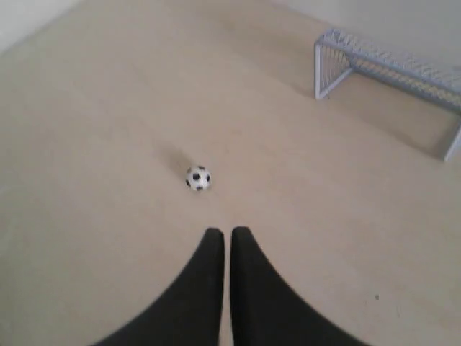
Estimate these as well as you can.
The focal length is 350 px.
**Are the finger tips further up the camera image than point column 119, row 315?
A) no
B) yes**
B

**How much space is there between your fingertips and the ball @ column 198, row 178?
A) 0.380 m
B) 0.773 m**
A

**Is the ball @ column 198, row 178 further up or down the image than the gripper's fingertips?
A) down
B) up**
B

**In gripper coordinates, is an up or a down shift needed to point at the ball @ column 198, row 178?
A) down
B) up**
A

